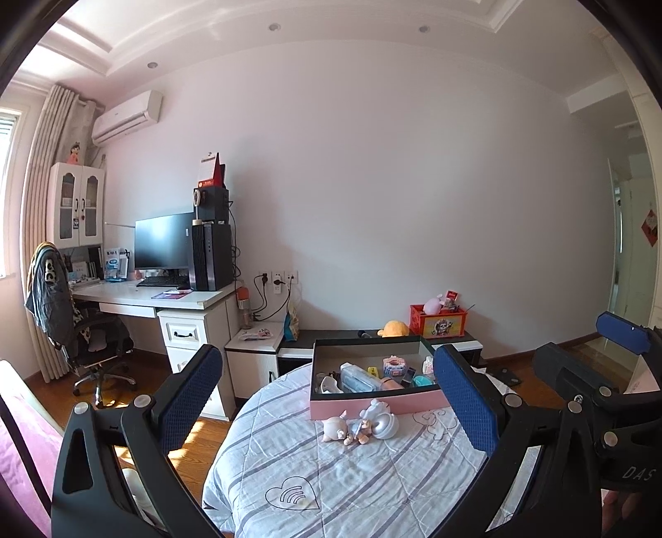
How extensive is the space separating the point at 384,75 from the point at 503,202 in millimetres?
1269

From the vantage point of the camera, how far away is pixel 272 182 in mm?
1541

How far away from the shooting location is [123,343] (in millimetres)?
1290

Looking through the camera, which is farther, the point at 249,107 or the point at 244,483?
the point at 249,107

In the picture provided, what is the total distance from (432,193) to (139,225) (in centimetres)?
203.7

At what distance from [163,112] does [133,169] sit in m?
0.537

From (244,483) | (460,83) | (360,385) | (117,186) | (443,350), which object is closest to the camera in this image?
(443,350)

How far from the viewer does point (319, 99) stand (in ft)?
4.768

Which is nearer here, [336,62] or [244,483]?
[244,483]

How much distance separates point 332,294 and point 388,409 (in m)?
1.253

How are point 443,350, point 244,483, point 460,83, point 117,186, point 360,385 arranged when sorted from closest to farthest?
point 443,350 < point 244,483 < point 360,385 < point 460,83 < point 117,186

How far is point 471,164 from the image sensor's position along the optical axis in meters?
1.471

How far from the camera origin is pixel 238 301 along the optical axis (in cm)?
150.7

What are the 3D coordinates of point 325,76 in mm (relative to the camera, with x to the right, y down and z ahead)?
(0, -1399, 1422)

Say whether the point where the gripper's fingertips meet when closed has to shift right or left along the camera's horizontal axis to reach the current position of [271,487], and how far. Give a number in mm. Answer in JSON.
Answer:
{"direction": "left", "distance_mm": 71}

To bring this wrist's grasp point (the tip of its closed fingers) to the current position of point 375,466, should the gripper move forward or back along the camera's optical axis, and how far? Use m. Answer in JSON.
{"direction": "forward", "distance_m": 0.151}

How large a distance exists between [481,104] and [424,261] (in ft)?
4.544

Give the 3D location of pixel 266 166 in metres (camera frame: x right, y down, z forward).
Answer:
(-0.385, -0.691, 1.529)

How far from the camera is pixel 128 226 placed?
1.621 m

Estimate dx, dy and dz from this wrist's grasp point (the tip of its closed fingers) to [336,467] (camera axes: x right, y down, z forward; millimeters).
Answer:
(16, 243, 154)

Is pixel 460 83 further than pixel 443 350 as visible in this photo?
Yes

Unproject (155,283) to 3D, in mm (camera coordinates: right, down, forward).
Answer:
(-1148, 71, 1445)

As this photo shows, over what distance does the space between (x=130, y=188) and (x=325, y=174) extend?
1640 mm

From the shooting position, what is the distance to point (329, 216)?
1558 millimetres

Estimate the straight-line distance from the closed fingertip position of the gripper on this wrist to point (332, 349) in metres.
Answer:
0.517

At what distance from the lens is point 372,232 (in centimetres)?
156.2

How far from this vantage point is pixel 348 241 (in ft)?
5.165
